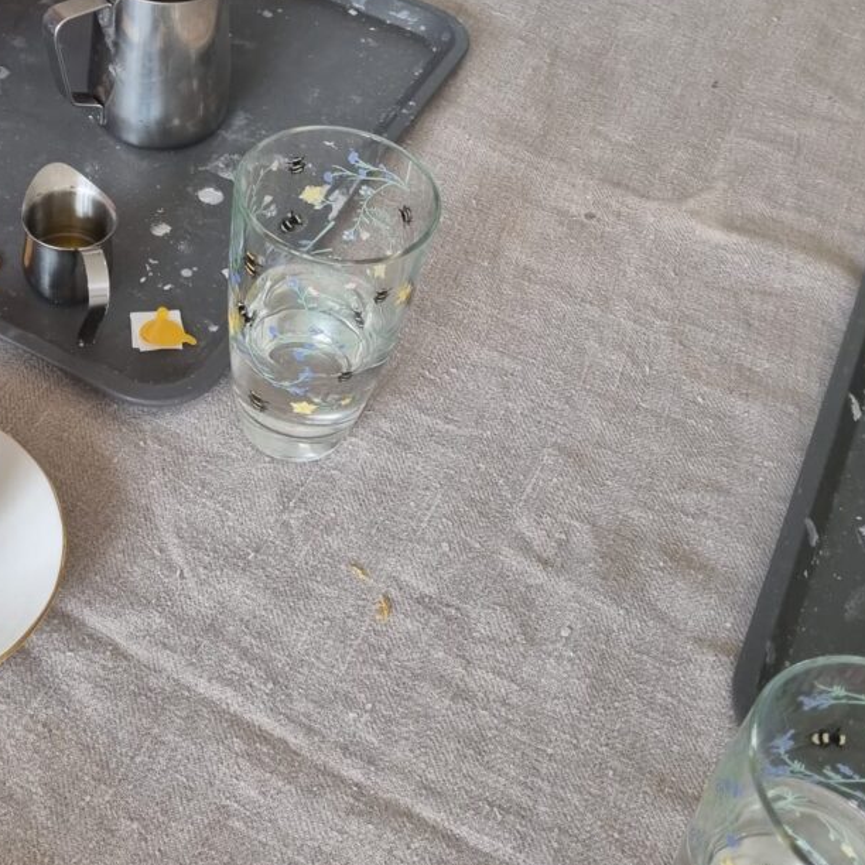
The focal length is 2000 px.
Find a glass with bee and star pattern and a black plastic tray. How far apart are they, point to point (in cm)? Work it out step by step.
Glass with bee and star pattern: pixel (322, 280), depth ~ 81.6 cm
Black plastic tray: pixel (23, 123), depth ~ 94.1 cm
Gap in the image plane ~ 15.4 cm
Depth gap = 94.1 - 81.6 = 12.5 cm
Total distance = sqrt(gap in the image plane**2 + depth gap**2) = sqrt(15.4**2 + 12.5**2) = 19.8 cm
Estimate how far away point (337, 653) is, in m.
0.743
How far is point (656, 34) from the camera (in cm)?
104.6
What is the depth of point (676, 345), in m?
0.864
